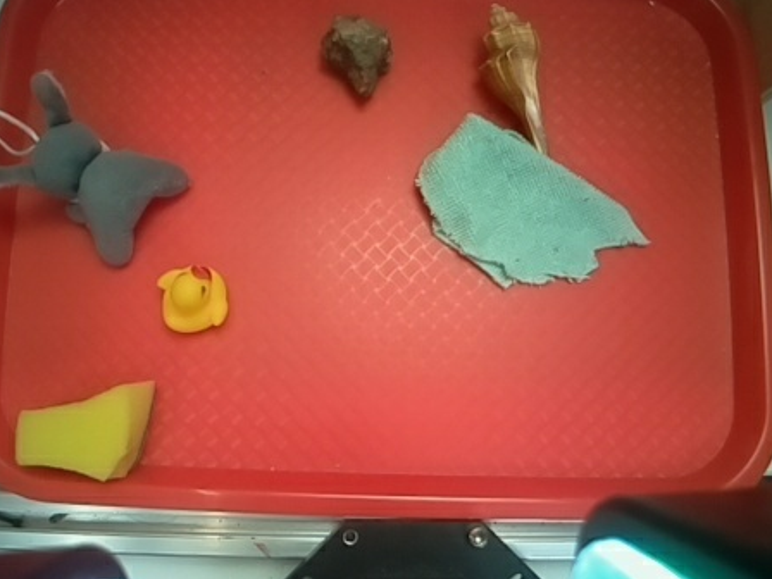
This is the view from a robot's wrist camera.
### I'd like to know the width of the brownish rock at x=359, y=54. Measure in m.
0.035 metres

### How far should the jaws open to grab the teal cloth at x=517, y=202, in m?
0.066 metres

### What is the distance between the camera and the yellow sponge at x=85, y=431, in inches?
9.8 inches

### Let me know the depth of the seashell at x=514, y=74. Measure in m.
0.278 metres

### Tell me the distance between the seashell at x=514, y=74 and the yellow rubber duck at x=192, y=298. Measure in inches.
7.6 inches

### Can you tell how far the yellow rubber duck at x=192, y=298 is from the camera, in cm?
26.2 centimetres

